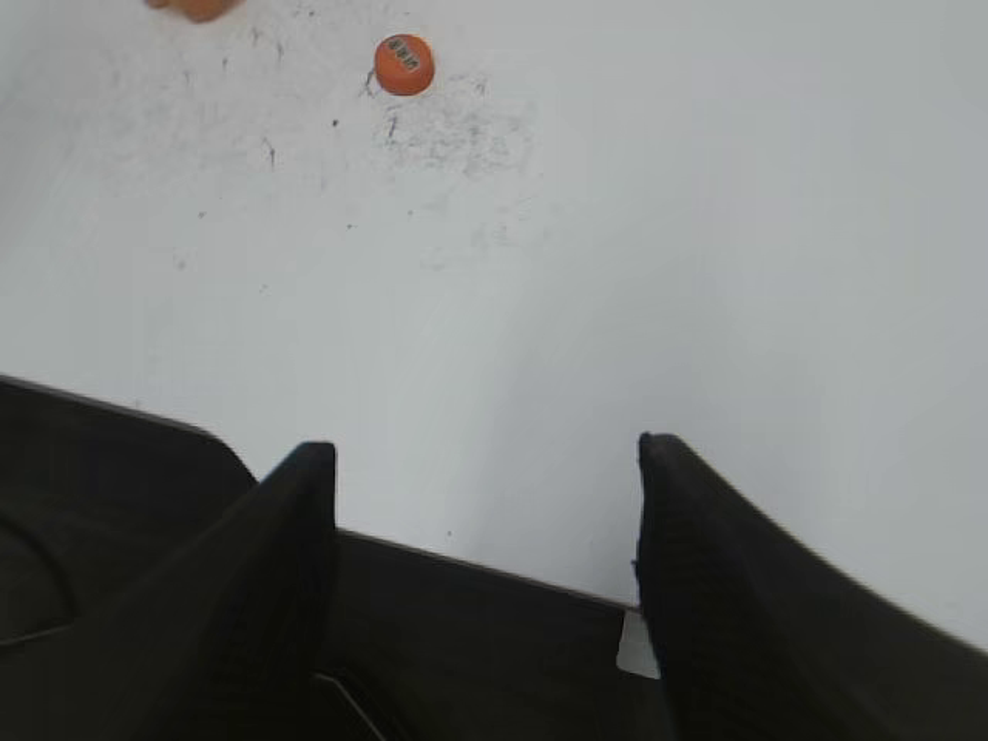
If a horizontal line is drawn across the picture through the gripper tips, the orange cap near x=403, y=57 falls above it.
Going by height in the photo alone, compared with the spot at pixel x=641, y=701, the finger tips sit higher.
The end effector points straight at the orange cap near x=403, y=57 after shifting 1.4 inches left and 1.8 inches up.
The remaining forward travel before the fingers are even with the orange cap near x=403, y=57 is 11.9 inches.
